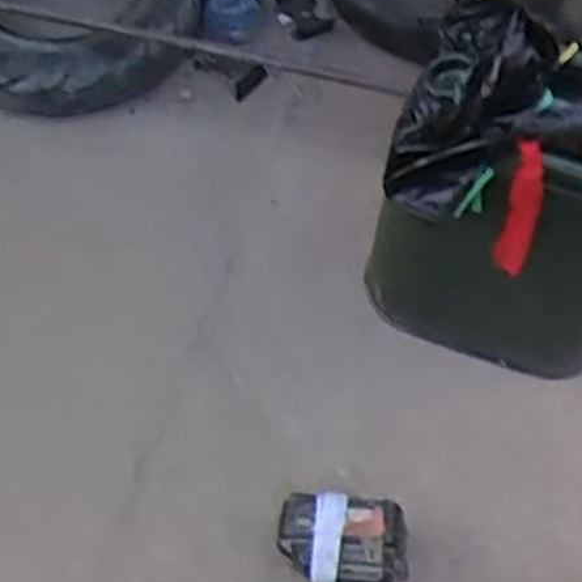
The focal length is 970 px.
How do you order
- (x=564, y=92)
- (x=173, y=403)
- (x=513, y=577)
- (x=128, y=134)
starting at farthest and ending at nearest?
(x=128, y=134), (x=173, y=403), (x=513, y=577), (x=564, y=92)

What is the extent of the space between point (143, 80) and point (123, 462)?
19.07 inches

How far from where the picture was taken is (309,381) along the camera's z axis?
1.10 meters

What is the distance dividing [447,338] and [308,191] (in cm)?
26.1

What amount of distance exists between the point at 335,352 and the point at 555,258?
337mm

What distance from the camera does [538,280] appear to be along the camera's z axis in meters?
0.89

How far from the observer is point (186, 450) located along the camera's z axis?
1.06 meters

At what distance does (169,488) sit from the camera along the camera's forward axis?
104.6 centimetres

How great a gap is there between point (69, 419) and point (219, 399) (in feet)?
0.66

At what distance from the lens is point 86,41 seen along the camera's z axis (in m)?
1.18

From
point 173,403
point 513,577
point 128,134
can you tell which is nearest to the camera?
point 513,577

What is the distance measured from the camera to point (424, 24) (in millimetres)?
1311

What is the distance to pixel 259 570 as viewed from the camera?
0.99m

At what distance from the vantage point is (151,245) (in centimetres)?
121.1

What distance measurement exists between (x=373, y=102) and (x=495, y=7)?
33.8 cm

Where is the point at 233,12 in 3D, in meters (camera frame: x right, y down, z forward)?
(-0.078, -0.376, 1.293)

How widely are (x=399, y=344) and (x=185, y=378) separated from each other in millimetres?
250

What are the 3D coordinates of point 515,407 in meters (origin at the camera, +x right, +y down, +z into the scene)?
(0.253, 0.131, 1.089)

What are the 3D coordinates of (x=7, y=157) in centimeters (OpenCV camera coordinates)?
(-35.4, -16.7, 121.6)

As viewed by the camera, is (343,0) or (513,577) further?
(343,0)

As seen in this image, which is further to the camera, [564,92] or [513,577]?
[513,577]

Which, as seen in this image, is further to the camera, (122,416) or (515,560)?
(122,416)

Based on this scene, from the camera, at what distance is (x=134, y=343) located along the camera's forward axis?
1.18m
